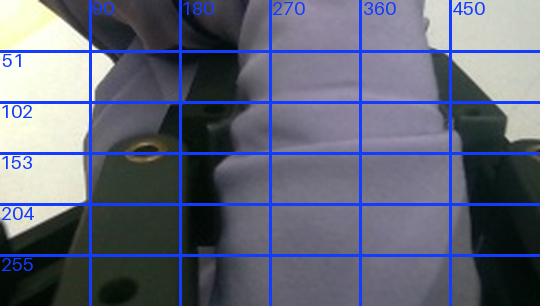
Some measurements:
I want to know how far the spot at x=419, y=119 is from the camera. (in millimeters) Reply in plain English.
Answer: Approximately 74 millimetres.
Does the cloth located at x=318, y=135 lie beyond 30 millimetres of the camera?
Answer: yes
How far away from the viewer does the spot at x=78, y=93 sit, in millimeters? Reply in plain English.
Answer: About 330 millimetres.
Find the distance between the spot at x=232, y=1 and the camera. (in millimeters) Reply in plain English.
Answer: It's roughly 101 millimetres from the lens.
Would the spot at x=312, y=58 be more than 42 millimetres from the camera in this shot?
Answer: yes
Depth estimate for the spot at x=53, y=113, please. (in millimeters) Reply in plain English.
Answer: It's about 322 millimetres away.
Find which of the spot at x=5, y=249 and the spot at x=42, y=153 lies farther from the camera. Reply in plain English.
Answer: That's the spot at x=42, y=153.
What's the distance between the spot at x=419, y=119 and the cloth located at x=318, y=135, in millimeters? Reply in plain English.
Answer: The distance is about 17 millimetres.
